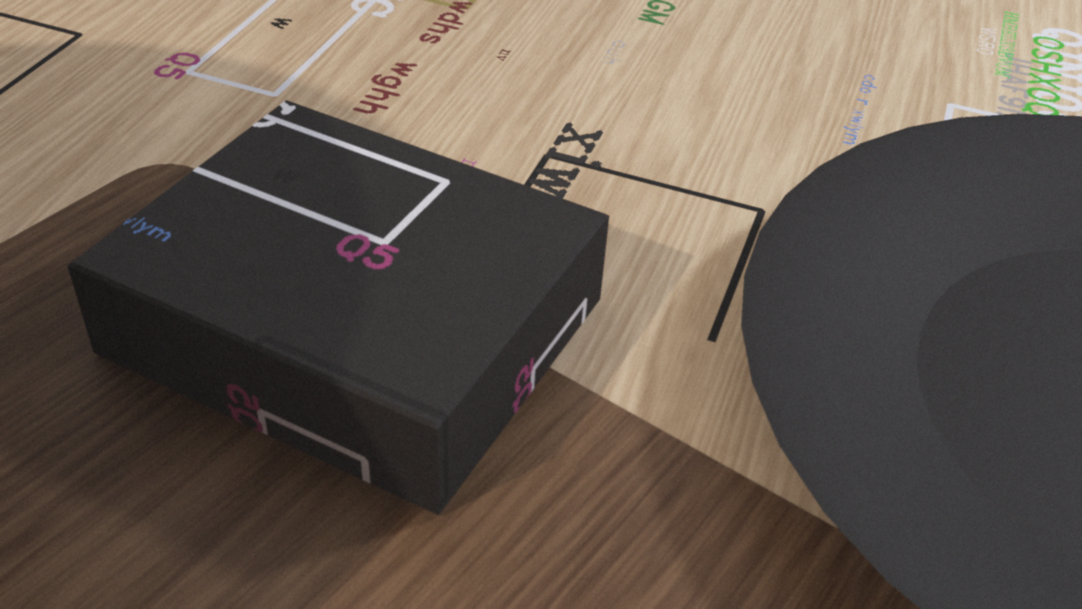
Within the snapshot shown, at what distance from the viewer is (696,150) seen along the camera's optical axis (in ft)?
1.062

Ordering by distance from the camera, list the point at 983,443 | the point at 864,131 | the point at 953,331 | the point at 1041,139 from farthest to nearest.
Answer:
the point at 864,131 → the point at 1041,139 → the point at 953,331 → the point at 983,443

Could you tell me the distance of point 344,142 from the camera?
271 millimetres

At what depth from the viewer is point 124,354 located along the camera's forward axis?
0.247 metres

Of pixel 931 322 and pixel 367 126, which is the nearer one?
pixel 931 322

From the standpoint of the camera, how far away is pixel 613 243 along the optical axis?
292mm

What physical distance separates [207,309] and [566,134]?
5.22 inches

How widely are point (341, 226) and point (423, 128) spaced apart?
3.33 inches

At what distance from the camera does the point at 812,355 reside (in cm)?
24.5

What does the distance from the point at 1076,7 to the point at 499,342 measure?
282mm

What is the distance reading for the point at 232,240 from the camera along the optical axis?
0.243 m

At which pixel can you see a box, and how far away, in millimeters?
[347,296], 232 millimeters

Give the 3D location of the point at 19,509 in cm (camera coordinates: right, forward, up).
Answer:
(-10.0, 22.2, -3.9)

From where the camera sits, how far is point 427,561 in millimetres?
218

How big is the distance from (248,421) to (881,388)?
0.436 ft

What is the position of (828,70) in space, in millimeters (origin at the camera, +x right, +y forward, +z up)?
(89, 359, 73)

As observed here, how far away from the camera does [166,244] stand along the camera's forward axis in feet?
0.791

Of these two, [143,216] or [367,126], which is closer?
[143,216]
